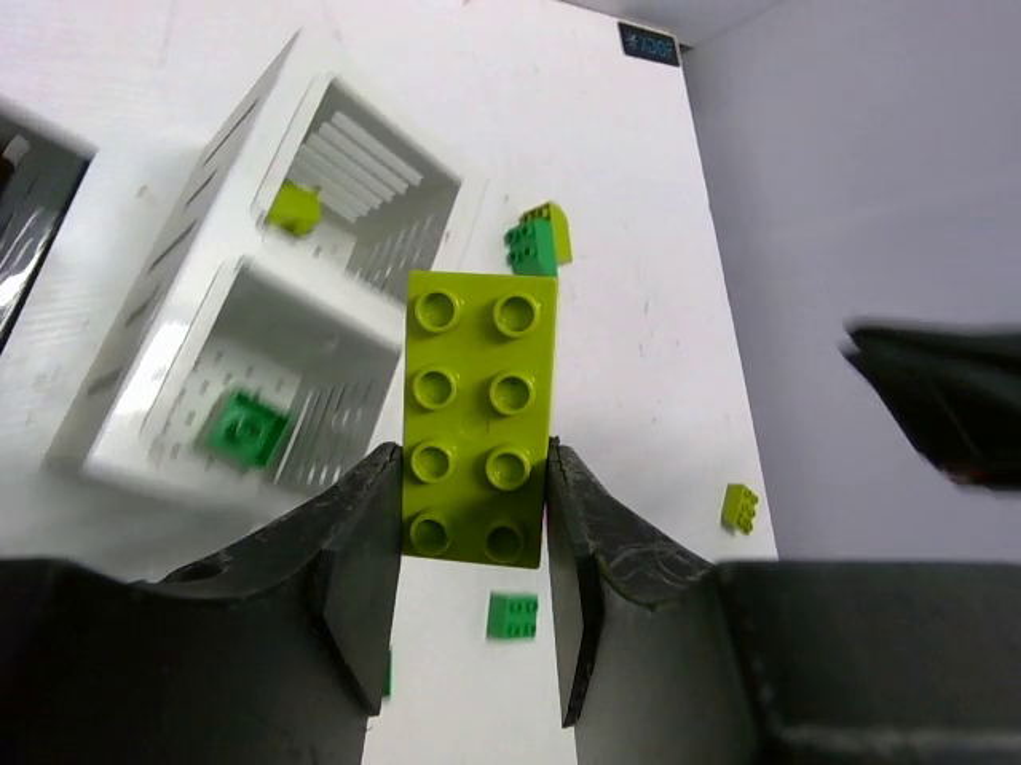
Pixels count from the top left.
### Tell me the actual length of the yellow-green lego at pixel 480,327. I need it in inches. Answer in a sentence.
The actual length of the yellow-green lego at pixel 480,327 is close to 2.5 inches.

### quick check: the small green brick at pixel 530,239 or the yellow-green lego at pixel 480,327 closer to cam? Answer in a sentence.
Of the small green brick at pixel 530,239 and the yellow-green lego at pixel 480,327, the shallower in depth is the yellow-green lego.

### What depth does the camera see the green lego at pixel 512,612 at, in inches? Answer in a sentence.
The green lego at pixel 512,612 lies at roughly 17.6 inches from the camera.

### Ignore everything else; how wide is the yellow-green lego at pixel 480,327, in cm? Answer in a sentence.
For the yellow-green lego at pixel 480,327, the width is 3.3 centimetres.

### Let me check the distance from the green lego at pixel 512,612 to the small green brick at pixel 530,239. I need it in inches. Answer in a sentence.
Measured in 3D, the distance from the green lego at pixel 512,612 to the small green brick at pixel 530,239 is 10.9 inches.

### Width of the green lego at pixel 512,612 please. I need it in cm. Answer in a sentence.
The real-world width of the green lego at pixel 512,612 is close to 3.4 centimetres.

